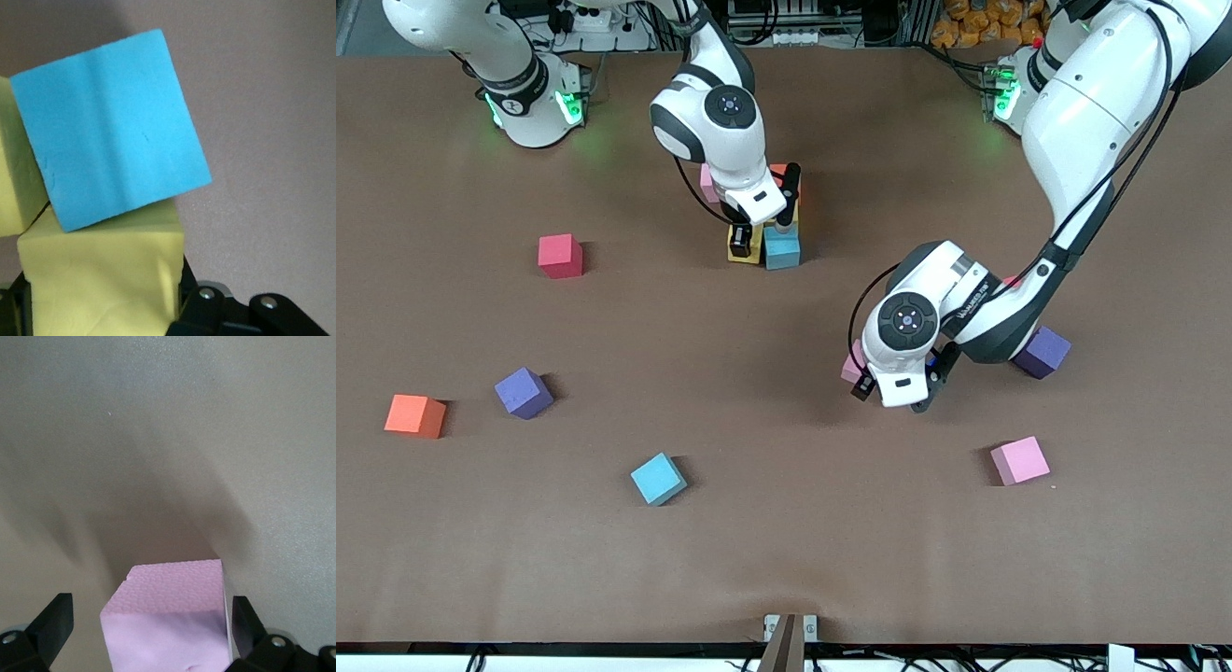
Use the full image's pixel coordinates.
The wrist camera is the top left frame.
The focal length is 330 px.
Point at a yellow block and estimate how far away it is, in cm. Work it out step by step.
Pixel: (99, 276)
Opposite edges: (27, 278), (181, 271)
Span in the image = √((181 − 27)² + (278 − 271)²) = 154 px
Real span ≈ 5.8 cm
Depth = focal length × real span ÷ span in the image = 330 × 5.8 ÷ 154 = 12.4 cm
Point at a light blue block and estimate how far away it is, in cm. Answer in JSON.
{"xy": [110, 132], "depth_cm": 12.3}
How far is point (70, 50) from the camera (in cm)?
17.9
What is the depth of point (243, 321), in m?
0.10
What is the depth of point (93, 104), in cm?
12.2
